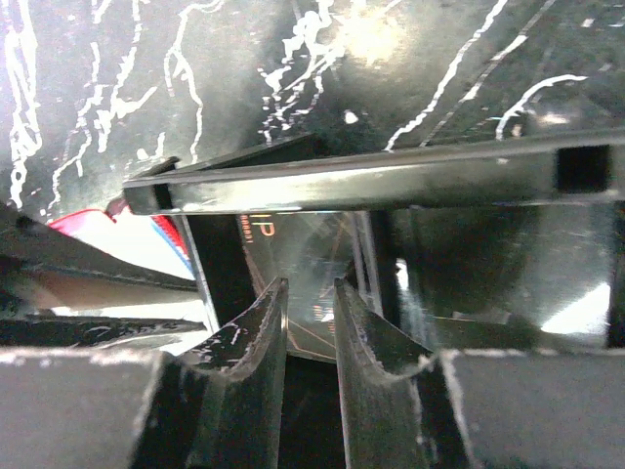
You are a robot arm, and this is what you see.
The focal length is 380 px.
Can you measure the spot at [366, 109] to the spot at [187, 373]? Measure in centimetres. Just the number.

12.6

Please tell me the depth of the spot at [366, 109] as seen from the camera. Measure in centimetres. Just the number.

14.5

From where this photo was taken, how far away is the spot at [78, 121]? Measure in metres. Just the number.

0.226

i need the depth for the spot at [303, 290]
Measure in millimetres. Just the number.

170

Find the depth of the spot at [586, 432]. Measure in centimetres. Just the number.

3.0

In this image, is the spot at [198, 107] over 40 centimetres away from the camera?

No

